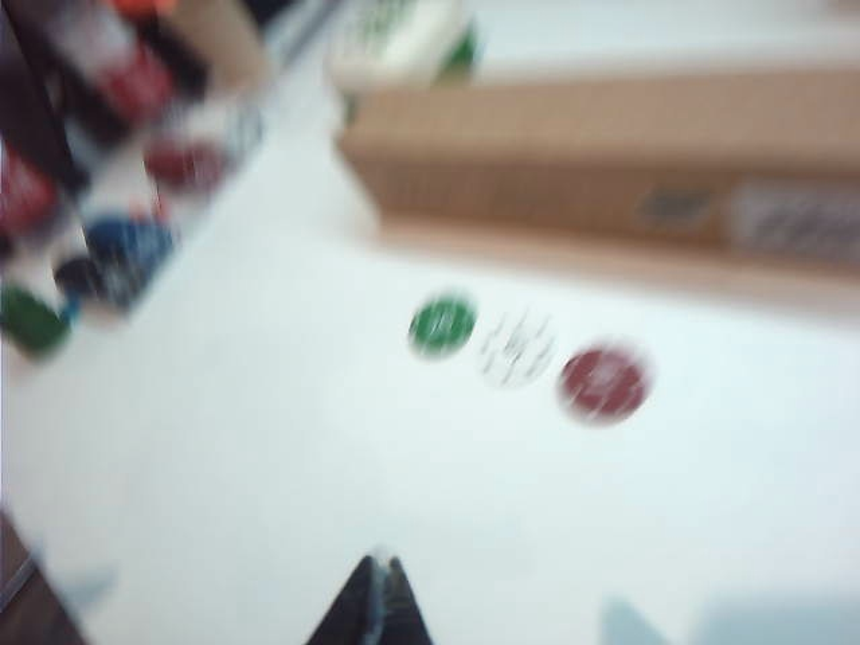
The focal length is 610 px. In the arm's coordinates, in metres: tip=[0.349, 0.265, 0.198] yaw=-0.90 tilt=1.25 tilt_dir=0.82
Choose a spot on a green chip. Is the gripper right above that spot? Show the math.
Green chip: at (440, 329)
Going straight down, the gripper lands: below the picture
Gap right in the picture: about -0.062 m
Gap up in the picture: about 0.177 m
Picture right, in the arm's axes = (cos(yaw), sin(yaw)) = (cos(-0.90), sin(-0.90)) = (0.622, -0.783)
Picture up, in the arm's axes = (-sin(yaw), cos(yaw)) = (0.783, 0.622)
Move = gap right * picture right + gap up * picture up = -0.062 * (0.622, -0.783) + 0.177 * (0.783, 0.622) = (0.100, 0.159) m
Goal = tip + move = (0.349, 0.265) + (0.100, 0.159) = (0.449, 0.424) m
Distance to move = sqrt(0.100^2 + 0.159^2) = 0.188 m
Lined up (within 0.02 m)? 0.188 >= 0.02, so no
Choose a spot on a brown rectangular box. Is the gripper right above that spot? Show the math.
Brown rectangular box: at (742, 161)
Going straight down, the gripper lands: below the picture
Gap right in the picture: about 0.094 m
Gap up in the picture: about 0.172 m
Picture right, in the arm's axes = (cos(yaw), sin(yaw)) = (cos(-0.90), sin(-0.90)) = (0.622, -0.783)
Picture up, in the arm's axes = (-sin(yaw), cos(yaw)) = (0.783, 0.622)
Move = gap right * picture right + gap up * picture up = 0.094 * (0.622, -0.783) + 0.172 * (0.783, 0.622) = (0.193, 0.033) m
Goal = tip + move = (0.349, 0.265) + (0.193, 0.033) = (0.542, 0.298) m
Distance to move = sqrt(0.193^2 + 0.033^2) = 0.196 m
Lined up (within 0.02 m)? 0.196 >= 0.02, so no
